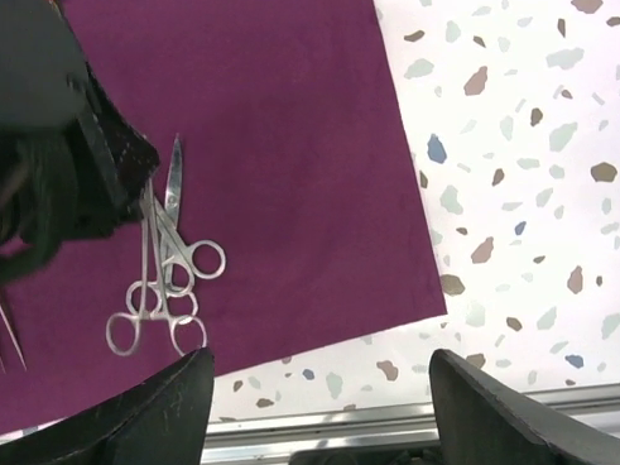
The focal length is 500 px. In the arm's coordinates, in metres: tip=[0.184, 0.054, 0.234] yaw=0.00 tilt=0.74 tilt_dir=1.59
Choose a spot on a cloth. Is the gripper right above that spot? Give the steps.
Cloth: pixel (272, 85)
Spot straight below the gripper: (330, 287)
Error right in the image ≈ -0.040 m
Error up in the image ≈ 0.142 m
Image right, in the arm's axes = (cos(yaw), sin(yaw)) = (cos(0.00), sin(0.00)) = (1.000, 0.000)
Image up, in the arm's axes = (-sin(yaw), cos(yaw)) = (0.000, 1.000)
Move = error right × image right + error up × image up = -0.040 × (1.000, 0.000) + 0.142 × (0.000, 1.000) = (-0.040, 0.142) m
Target = tip + move = (0.184, 0.054) + (-0.040, 0.142) = (0.144, 0.196) m
Distance to move = √((-0.040)² + 0.142²) = 0.148 m
Lined up (within 0.02 m)? 0.148 ≥ 0.02, so no
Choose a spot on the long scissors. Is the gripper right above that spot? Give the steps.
Long scissors: pixel (140, 314)
Spot straight below the gripper: (330, 287)
Error right in the image ≈ -0.143 m
Error up in the image ≈ -0.020 m
Image right, in the arm's axes = (cos(yaw), sin(yaw)) = (cos(0.00), sin(0.00)) = (1.000, 0.000)
Image up, in the arm's axes = (-sin(yaw), cos(yaw)) = (0.000, 1.000)
Move = error right × image right + error up × image up = -0.143 × (1.000, 0.000) + (-0.020) × (0.000, 1.000) = (-0.143, -0.020) m
Target = tip + move = (0.184, 0.054) + (-0.143, -0.020) = (0.041, 0.034) m
Distance to move = √((-0.143)² + (-0.020)²) = 0.144 m
Lined up (within 0.02 m)? 0.144 ≥ 0.02, so no
